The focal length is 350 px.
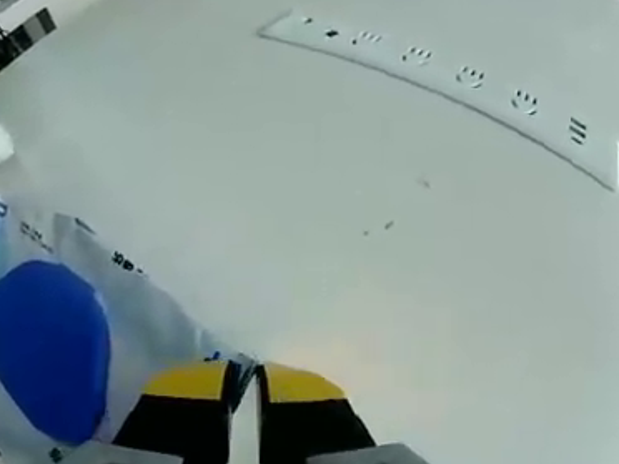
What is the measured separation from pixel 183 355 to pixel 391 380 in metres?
0.081

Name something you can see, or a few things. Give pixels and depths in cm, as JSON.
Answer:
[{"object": "table", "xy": [391, 271], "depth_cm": 14.7}, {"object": "packet", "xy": [44, 338], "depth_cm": 12.5}, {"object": "long white power strip", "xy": [441, 74], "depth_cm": 21.4}]

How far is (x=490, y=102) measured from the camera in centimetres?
19.6

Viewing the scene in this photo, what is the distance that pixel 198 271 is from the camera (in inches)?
6.04

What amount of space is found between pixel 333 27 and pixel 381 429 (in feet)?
0.924

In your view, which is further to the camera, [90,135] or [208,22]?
[208,22]

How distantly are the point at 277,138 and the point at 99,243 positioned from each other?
0.112m

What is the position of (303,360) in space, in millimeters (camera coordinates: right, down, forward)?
(-1, 50, 131)

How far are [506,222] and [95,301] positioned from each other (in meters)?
0.196

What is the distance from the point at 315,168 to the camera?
0.179 m

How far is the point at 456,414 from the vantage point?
11.3 centimetres

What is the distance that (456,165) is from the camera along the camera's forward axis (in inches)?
6.79

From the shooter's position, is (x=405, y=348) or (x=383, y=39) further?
(x=383, y=39)

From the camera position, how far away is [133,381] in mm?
118

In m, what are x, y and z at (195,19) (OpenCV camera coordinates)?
(-0.111, -0.224, 0.305)

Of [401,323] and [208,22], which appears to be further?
[208,22]

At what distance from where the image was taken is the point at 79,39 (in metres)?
0.348

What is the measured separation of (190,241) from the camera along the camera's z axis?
0.162 m
